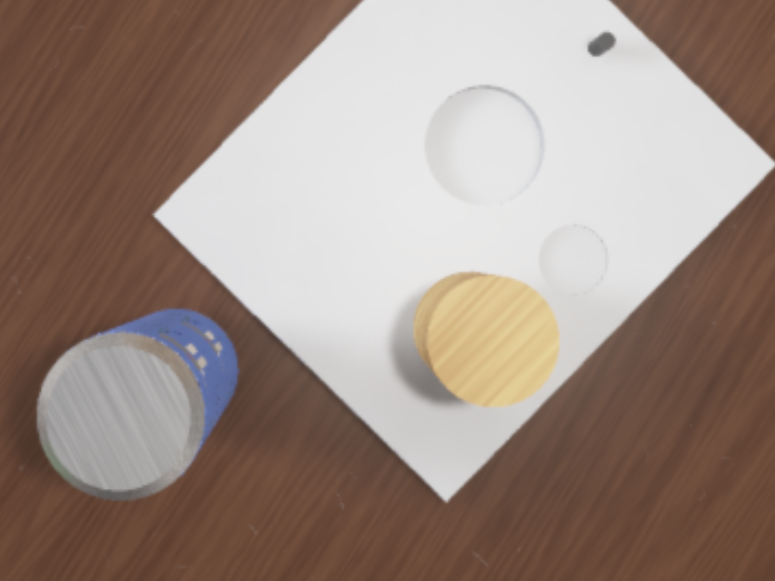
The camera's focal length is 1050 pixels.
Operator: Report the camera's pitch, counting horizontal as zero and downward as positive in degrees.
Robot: about 86 deg
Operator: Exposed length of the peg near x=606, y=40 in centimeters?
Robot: about 1.7 centimetres
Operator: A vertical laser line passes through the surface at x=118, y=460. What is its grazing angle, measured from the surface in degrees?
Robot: about 90 deg
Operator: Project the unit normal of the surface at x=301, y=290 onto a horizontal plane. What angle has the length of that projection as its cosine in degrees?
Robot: about 90 deg
